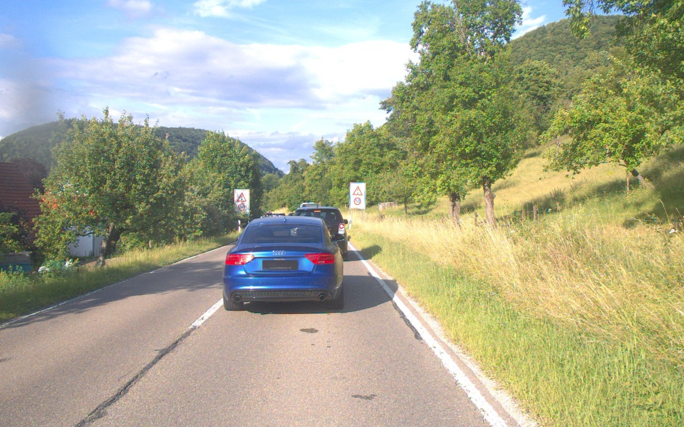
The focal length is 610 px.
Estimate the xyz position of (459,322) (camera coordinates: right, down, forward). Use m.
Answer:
(1.51, 1.34, 7.87)

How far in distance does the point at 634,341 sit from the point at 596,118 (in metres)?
16.4

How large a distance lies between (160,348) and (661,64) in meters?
8.29

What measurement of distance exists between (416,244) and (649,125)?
32.9 ft

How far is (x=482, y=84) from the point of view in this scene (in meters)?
21.6

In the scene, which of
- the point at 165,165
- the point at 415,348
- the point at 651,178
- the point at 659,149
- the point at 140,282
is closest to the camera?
the point at 415,348

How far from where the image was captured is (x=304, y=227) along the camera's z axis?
28.3 feet

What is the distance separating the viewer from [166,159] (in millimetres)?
26111

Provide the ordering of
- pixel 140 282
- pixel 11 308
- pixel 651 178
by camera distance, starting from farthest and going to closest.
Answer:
1. pixel 651 178
2. pixel 140 282
3. pixel 11 308

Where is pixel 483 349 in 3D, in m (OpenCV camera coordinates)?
(1.48, 1.36, 6.45)

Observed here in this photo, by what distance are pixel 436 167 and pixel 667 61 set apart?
17208 millimetres

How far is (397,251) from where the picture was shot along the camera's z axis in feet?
63.5

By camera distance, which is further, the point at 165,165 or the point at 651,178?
the point at 165,165

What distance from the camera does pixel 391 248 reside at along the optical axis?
2063 centimetres

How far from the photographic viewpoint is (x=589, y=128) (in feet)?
73.7

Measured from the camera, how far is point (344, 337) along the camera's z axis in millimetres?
7474

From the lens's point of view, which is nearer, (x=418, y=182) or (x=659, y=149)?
(x=659, y=149)

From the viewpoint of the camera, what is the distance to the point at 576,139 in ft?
72.7

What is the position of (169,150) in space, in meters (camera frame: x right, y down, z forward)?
(-8.27, -2.91, 29.44)

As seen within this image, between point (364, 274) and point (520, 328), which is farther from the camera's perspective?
point (364, 274)

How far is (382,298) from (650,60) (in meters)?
5.65

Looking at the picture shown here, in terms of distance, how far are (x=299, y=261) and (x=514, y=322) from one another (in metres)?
3.04

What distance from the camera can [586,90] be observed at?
2104 cm
